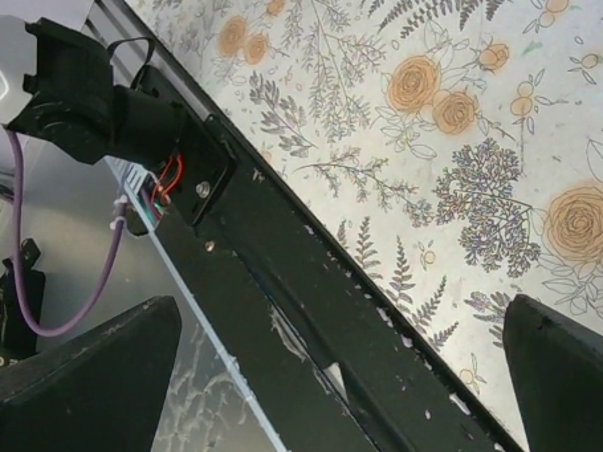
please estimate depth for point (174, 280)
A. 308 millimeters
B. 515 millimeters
B
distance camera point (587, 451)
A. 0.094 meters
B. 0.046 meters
A
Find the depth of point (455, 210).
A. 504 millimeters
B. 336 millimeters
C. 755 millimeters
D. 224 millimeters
B
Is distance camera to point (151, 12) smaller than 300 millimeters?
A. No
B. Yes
A
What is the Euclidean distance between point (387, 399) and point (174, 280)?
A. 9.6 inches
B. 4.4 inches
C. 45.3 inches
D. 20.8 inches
A
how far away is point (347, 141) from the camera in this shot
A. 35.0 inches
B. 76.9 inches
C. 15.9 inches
C
